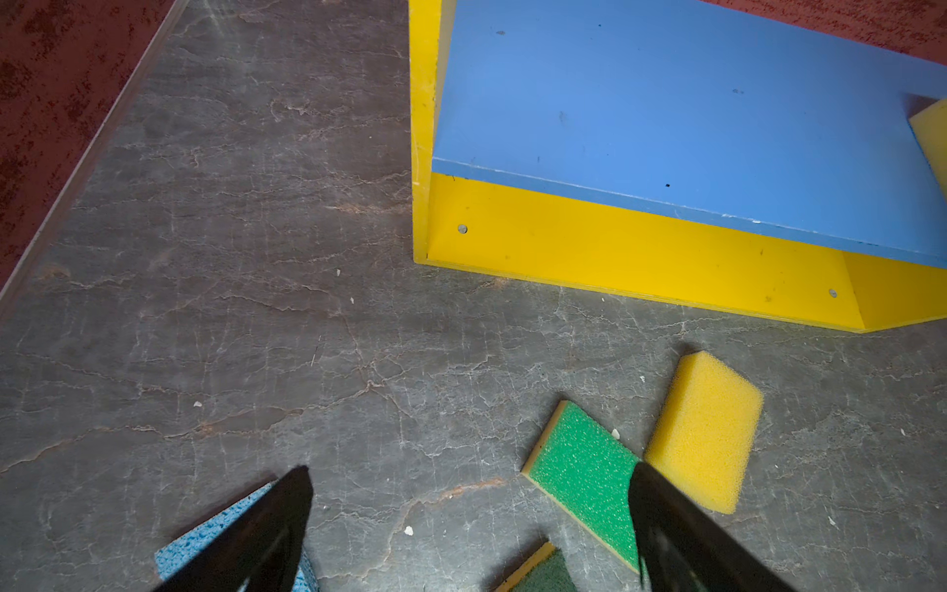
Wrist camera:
Q1. Along the direction of approach, how far does the bright green sponge at pixel 580,465 lie ahead of the tips?
A1. 11.9 cm.

Q2. Operator question: is the bright green sponge at pixel 580,465 on the right of the gripper? True or false?
A2. True.

Q3. how far away is the yellow sponge at pixel 702,440 from the camera in this shot
A3. 28.6 cm.

